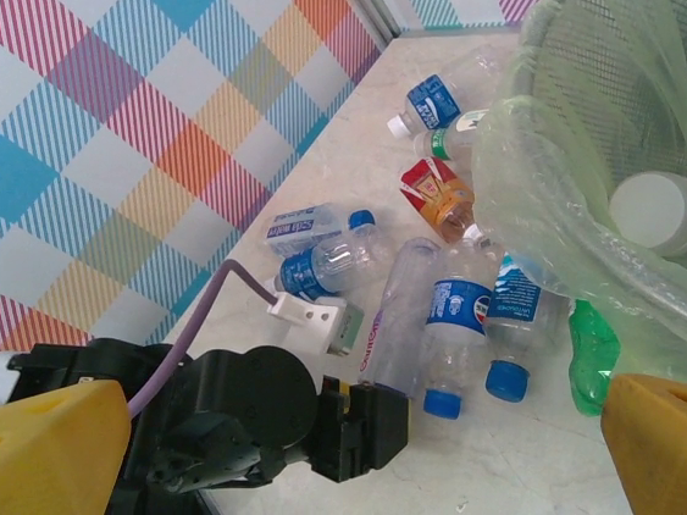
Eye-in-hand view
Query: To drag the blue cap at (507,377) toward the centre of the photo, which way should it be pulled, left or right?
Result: left
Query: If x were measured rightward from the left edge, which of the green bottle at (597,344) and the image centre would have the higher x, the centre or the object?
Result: the object
